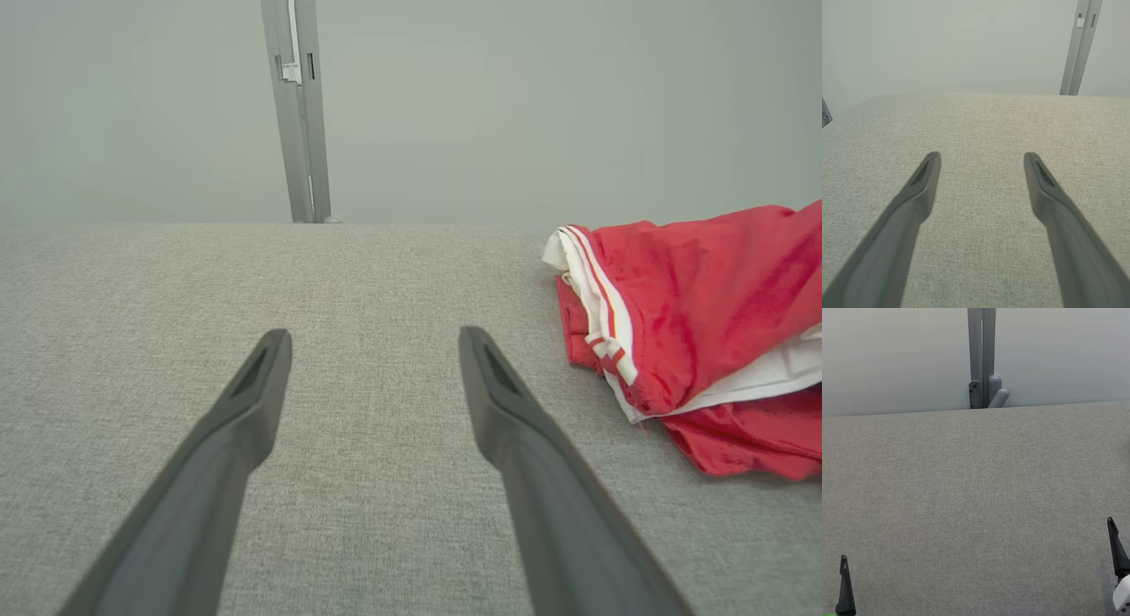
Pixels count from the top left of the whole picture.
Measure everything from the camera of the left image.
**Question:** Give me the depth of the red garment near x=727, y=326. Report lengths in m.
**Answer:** 0.213 m

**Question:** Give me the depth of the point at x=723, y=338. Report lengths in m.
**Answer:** 0.212 m

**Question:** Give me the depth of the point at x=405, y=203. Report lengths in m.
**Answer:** 0.687 m

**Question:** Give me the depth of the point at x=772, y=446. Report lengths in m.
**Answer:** 0.208 m

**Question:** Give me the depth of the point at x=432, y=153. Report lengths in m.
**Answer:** 0.642 m

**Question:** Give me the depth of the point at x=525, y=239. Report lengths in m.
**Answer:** 0.394 m

